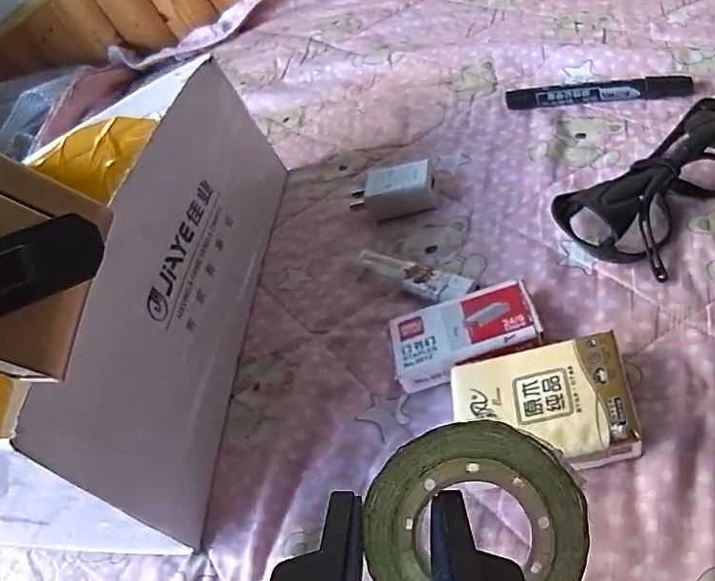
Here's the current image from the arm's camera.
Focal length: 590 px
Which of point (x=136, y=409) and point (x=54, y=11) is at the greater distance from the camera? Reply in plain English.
Seen from the camera, of point (x=136, y=409) and point (x=54, y=11) the further one is point (x=54, y=11).
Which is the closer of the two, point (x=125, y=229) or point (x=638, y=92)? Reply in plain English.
In the comparison between point (x=125, y=229) and point (x=638, y=92), the closer to the camera is point (x=125, y=229).
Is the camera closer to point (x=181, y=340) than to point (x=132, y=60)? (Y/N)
Y
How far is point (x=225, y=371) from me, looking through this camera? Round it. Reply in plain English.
In this image, the depth of point (x=225, y=371) is roughly 13in.
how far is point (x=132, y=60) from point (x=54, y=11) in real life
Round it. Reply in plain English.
distance from point (x=54, y=11) to point (x=132, y=60) is roughly 7in
